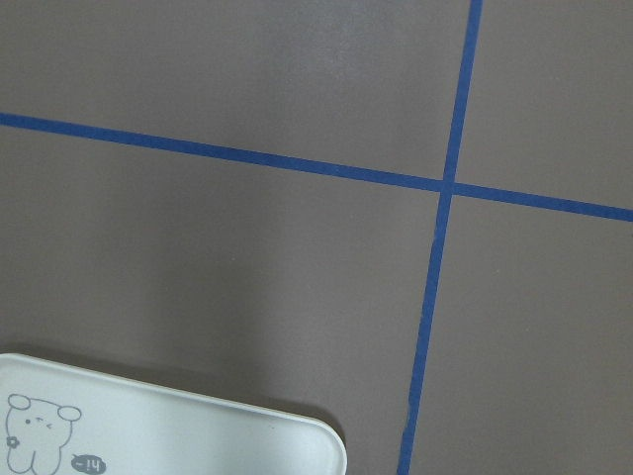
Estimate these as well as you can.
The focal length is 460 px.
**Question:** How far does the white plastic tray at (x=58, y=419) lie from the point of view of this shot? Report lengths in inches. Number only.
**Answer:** 14.5

